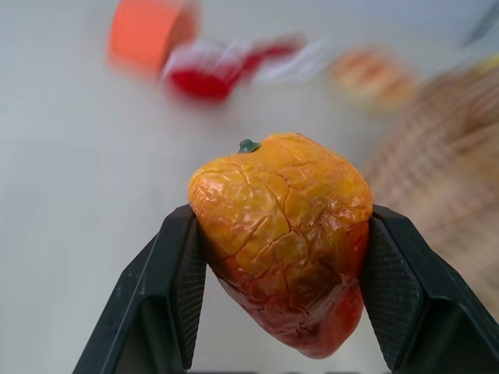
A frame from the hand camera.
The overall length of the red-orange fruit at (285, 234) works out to 0.067 metres.
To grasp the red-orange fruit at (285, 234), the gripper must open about 0.045 metres.
